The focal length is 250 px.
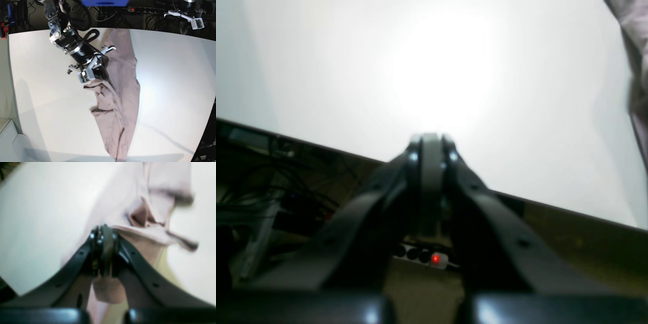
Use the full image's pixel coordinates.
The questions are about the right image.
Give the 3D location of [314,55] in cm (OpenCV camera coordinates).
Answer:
(-12.0, -10.8, 24.5)

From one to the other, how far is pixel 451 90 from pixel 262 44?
203 mm

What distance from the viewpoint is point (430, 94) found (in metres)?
0.231

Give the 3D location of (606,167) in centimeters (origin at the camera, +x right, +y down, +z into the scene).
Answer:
(14.9, 0.4, 21.1)

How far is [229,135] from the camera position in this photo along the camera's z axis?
0.633m

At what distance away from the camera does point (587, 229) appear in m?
0.903

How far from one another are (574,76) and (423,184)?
0.214 meters

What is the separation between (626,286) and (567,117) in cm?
96.0

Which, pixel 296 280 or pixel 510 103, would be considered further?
pixel 510 103

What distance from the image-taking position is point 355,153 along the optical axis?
217 millimetres

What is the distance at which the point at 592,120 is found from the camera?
8.78 inches

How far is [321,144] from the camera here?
0.719ft

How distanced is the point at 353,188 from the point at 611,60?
0.862 meters

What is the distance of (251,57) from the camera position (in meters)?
0.244

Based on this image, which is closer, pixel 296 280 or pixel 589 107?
pixel 296 280

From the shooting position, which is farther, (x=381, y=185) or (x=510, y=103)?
(x=510, y=103)

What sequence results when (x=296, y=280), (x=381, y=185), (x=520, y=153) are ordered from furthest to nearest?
(x=520, y=153) > (x=381, y=185) > (x=296, y=280)

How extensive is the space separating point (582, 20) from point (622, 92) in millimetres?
87

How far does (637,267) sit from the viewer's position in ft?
2.839

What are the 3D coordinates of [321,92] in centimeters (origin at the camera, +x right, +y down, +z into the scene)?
(-10.7, -6.7, 23.3)

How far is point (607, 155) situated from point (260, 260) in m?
1.060

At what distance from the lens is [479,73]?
23.7 cm

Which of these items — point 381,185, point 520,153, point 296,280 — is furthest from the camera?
point 520,153
